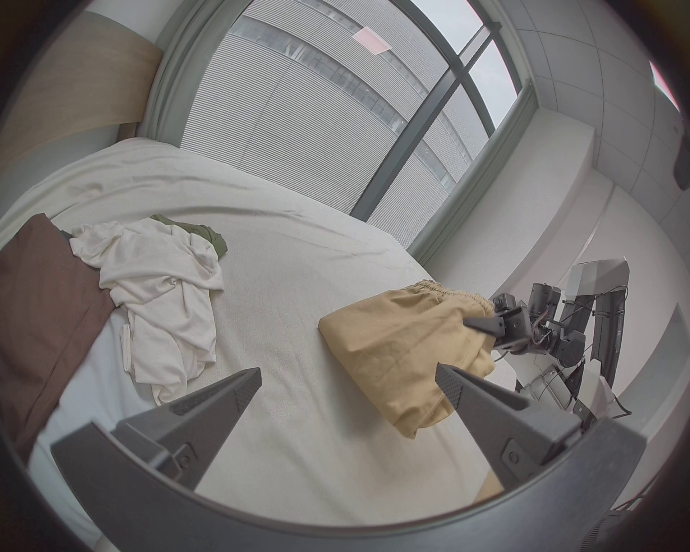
### depth check: the surface at (405,126) vs the surface at (501,168), which is farther
the surface at (501,168)

### In this picture, how far from the camera is the surface at (358,367)?
9.2 inches

### Which has the larger depth value, the surface at (276,179) or the surface at (483,190)?
the surface at (483,190)

